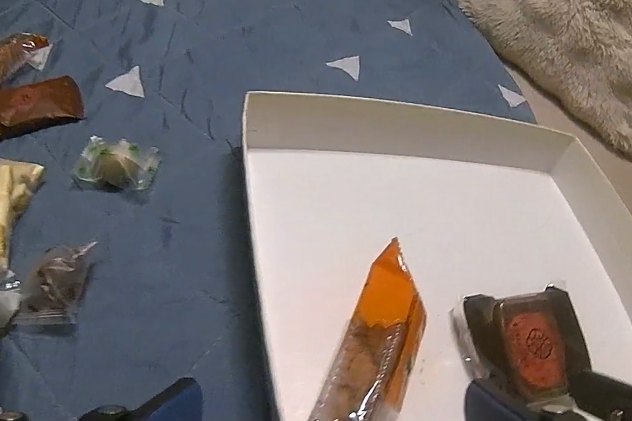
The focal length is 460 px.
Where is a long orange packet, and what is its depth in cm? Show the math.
Position in the image: (371, 371)
Endpoints: (332, 358), (405, 389)
Apparent size = sqrt((405 - 332)^2 + (389 - 358)^2) = 79 px
Physical size ≈ 3.9 cm
Depth = focal length * physical size / apparent size = 460 * 3.9 / 79 = 22.7 cm
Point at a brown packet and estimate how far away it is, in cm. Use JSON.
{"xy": [29, 106], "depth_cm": 27.7}
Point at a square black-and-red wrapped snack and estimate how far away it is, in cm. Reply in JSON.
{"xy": [531, 343], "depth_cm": 25.7}
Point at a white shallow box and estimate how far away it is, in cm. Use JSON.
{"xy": [606, 192], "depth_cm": 36.3}
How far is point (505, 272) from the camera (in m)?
0.330
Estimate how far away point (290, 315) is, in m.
0.265
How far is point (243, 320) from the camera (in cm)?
25.7
